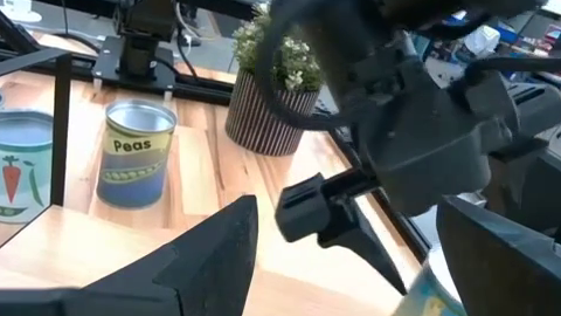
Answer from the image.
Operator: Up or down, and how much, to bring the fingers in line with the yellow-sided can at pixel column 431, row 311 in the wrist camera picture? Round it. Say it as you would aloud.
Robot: Down: fourteen centimetres
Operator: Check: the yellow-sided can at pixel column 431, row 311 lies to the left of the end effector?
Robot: No
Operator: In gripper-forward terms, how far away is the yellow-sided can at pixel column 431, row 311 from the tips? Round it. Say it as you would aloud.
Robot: Ten centimetres
